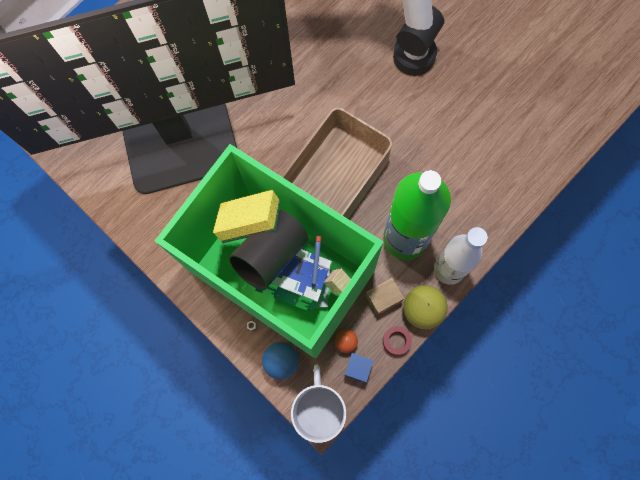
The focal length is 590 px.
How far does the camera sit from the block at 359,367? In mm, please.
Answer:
approximately 1044 millimetres
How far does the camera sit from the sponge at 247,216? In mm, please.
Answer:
approximately 946 millimetres
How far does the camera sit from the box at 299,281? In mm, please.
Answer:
approximately 1018 millimetres
